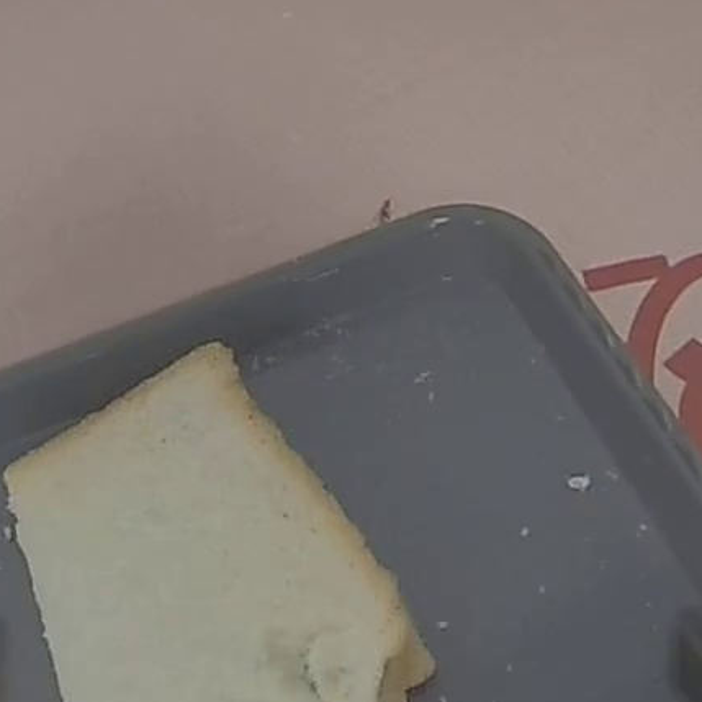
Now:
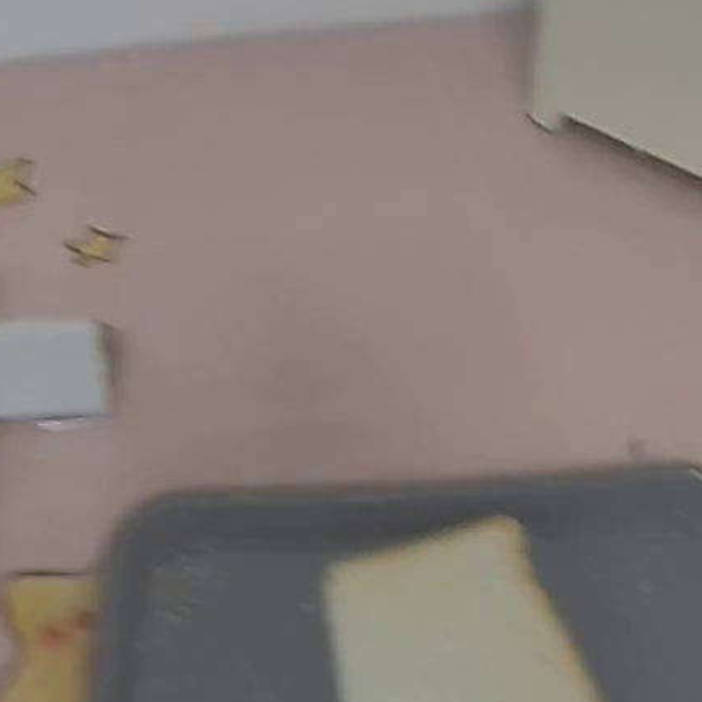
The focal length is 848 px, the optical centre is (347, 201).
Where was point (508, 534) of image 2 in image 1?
[213, 364]
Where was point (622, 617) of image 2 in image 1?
[401, 427]
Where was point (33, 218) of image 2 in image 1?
out of view
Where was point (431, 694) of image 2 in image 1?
[141, 602]
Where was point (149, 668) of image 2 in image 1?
out of view
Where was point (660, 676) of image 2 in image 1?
[466, 489]
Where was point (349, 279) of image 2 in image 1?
[29, 135]
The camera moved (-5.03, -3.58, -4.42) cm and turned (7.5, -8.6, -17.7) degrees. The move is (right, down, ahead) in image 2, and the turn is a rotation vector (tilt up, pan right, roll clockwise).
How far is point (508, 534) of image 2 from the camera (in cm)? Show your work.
Match in image 1: (213, 364)
Lens distortion: too large to triangulate
Estimated depth ≈ 19.0 cm
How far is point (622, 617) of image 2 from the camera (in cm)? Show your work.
Match in image 1: (401, 427)
Lens distortion: too large to triangulate
Estimated depth ≈ 18.5 cm
